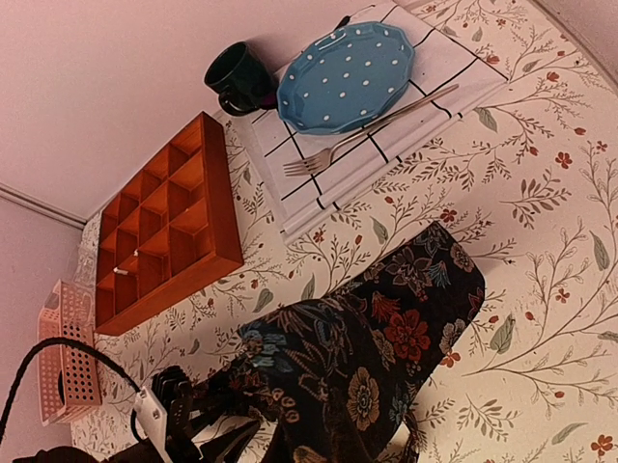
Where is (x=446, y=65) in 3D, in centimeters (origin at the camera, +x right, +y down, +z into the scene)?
(16.0, -19.3, 33.2)

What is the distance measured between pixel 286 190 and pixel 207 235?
138 mm

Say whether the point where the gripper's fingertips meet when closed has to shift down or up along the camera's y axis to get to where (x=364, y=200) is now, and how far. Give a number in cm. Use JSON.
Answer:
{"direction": "up", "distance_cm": 8.3}

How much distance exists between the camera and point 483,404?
0.704ft

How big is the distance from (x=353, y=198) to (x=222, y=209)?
0.175 m

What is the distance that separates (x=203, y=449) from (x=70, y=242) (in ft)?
2.767

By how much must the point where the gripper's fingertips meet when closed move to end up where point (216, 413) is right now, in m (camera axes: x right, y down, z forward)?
(-0.106, 0.154, 0.226)

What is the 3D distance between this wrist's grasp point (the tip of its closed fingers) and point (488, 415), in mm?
207

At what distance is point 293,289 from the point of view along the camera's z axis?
1.149 feet

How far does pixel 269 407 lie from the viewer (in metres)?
0.312

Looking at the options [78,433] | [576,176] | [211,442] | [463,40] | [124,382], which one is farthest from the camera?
[78,433]

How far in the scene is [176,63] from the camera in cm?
47.6

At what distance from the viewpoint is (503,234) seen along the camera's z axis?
0.252 meters

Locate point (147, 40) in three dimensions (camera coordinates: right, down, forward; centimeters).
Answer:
(-26.3, -30.3, 42.5)

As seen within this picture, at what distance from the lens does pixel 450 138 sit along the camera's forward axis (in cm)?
30.7

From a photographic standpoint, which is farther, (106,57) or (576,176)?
(106,57)

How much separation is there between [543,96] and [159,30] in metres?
0.531

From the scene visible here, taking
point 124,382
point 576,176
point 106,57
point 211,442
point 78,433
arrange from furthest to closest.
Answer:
point 78,433 > point 124,382 > point 106,57 > point 211,442 > point 576,176

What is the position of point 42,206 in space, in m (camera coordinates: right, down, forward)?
(-0.765, -0.064, 0.722)

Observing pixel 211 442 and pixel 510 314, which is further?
pixel 211 442

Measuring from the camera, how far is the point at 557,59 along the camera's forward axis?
0.260m

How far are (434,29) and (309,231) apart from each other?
0.309 meters

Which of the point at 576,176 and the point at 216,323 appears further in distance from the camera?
the point at 216,323

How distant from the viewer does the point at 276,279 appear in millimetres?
366

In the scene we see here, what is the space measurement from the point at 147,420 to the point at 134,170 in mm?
604

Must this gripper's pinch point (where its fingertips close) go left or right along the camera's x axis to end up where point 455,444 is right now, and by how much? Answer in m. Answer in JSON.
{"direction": "right", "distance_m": 0.118}

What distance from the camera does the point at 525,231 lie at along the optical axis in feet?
0.794
